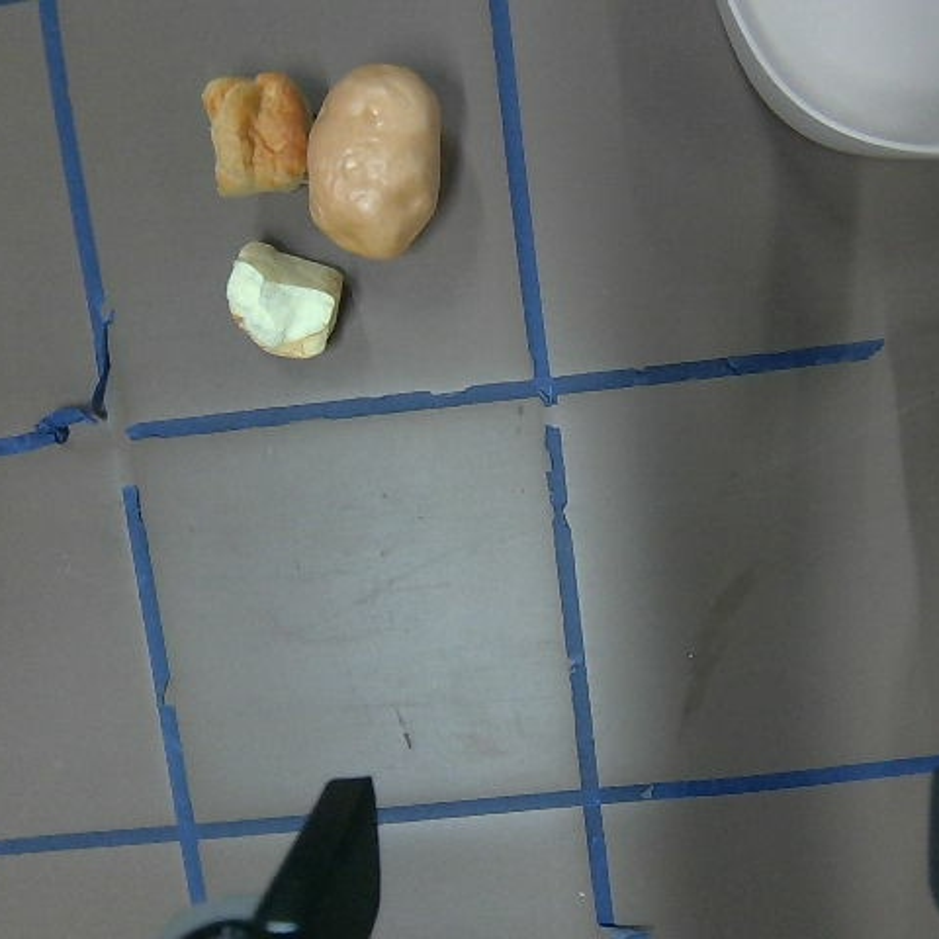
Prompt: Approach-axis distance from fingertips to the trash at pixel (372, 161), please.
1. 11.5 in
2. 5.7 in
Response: 1

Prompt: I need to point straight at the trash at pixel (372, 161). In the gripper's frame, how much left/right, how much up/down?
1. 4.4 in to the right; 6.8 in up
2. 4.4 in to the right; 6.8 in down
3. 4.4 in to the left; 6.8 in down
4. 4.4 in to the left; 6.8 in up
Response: 4

